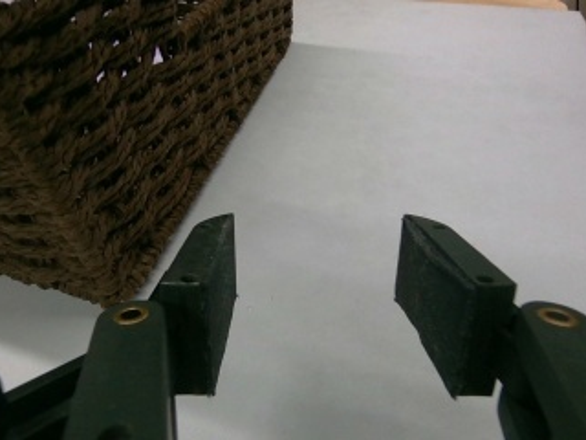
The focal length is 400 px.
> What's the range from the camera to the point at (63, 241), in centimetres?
Roughly 12.6 centimetres
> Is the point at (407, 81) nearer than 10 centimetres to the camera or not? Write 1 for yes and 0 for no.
0
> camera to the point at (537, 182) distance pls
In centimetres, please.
Roughly 20.0 centimetres
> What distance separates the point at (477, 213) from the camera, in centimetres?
Roughly 18.6 centimetres
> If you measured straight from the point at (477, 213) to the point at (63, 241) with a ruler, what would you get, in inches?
Roughly 6.7 inches
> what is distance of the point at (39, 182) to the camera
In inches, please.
Roughly 4.2 inches
